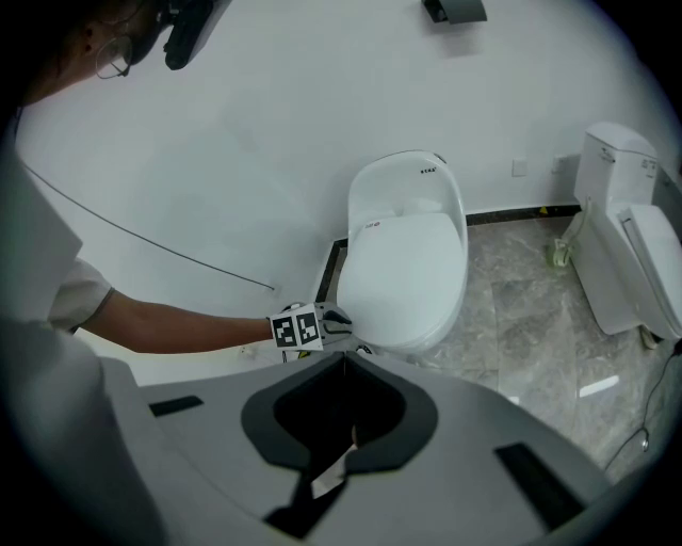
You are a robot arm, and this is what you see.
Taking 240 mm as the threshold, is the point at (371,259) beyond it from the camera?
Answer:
Yep.
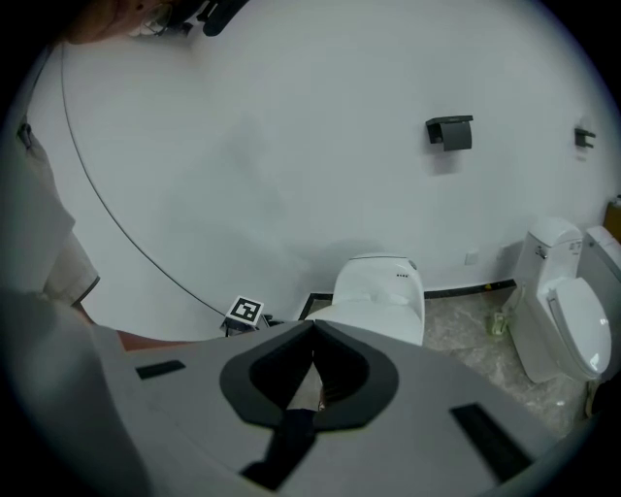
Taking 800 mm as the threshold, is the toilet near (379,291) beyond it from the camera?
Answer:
Nope.
